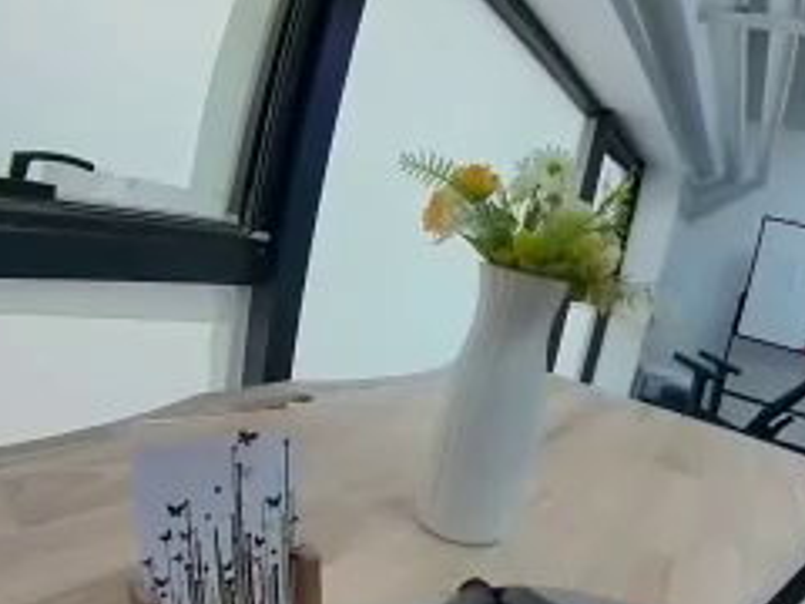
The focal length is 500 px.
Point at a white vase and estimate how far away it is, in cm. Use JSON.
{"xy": [484, 447], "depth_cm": 39.6}
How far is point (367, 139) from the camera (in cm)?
106.5
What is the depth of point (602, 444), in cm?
72.8
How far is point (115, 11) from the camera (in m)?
0.586
